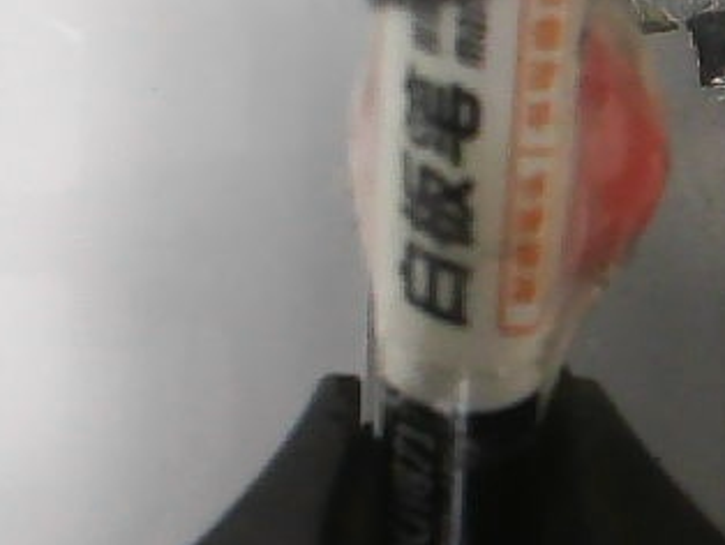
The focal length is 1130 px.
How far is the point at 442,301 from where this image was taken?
102 millimetres

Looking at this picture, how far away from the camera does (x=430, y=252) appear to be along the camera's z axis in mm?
100

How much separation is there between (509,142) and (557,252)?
13 millimetres

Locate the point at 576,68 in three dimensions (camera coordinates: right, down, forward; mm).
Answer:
(18, -17, 93)

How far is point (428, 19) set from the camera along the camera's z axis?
0.293ft

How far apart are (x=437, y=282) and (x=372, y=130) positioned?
0.049 feet

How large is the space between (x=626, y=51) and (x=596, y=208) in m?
0.016

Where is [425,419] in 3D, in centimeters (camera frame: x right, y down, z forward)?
(0.6, 1.4, 11.0)

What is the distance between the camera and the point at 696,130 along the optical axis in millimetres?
995

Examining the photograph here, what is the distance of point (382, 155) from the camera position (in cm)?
9.9

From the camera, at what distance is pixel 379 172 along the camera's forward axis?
100 mm

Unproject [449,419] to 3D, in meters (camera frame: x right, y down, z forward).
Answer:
(0.008, 0.014, 0.109)

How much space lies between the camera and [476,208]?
0.097 m

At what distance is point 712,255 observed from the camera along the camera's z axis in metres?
0.996

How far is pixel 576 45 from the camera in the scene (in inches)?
3.60
